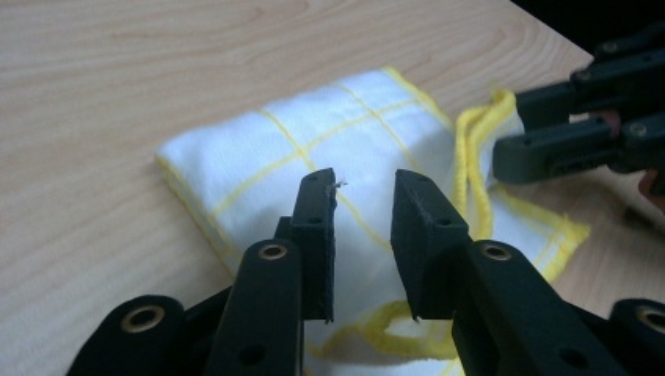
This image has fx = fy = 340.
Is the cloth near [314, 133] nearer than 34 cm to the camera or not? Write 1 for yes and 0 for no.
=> 1
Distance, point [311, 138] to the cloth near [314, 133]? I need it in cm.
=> 0.3 cm
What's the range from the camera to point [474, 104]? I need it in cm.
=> 24.1 cm
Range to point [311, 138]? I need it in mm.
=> 143 mm
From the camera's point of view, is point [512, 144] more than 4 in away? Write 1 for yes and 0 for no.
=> 1
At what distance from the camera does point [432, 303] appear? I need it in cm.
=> 7.8 cm
